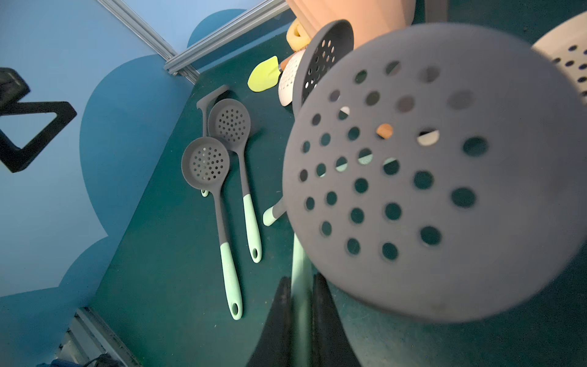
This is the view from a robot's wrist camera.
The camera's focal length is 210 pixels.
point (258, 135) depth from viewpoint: 429 millimeters
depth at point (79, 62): 527 millimeters
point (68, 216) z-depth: 510 millimeters
